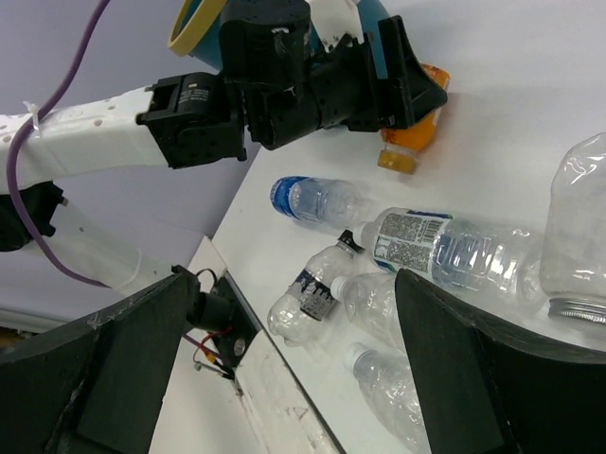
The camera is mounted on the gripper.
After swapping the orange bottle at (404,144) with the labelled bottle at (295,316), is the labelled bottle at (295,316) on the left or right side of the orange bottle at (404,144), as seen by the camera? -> right
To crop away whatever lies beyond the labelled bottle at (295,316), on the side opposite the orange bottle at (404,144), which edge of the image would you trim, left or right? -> left
